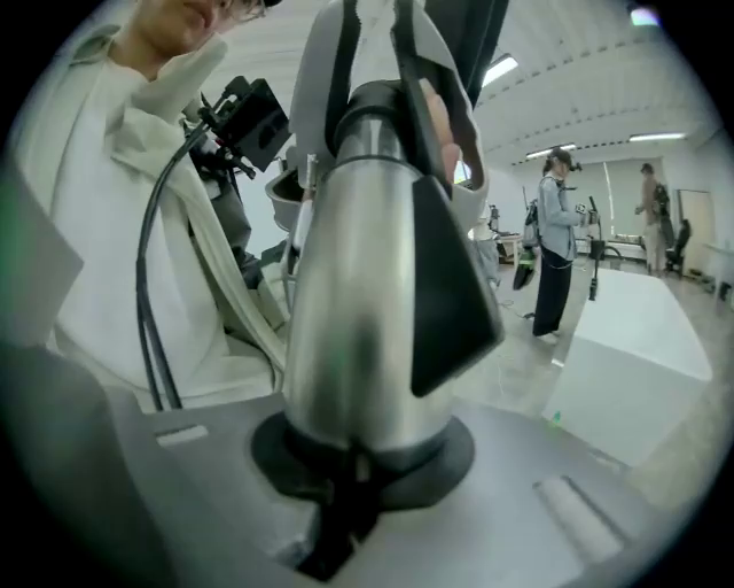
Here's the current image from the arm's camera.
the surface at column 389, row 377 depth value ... 4.6cm
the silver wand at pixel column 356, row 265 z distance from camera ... 5.2cm
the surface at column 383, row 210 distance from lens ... 5.5cm
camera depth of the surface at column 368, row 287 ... 5.0cm
